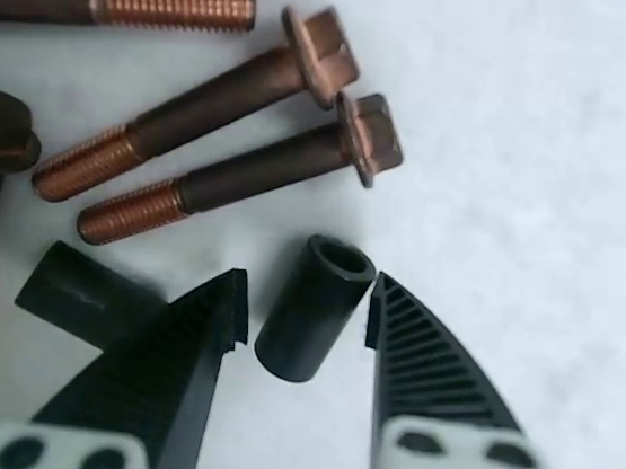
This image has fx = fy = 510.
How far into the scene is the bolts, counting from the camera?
approximately 0.096 meters
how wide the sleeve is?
approximately 0.016 meters
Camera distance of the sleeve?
approximately 0.114 meters
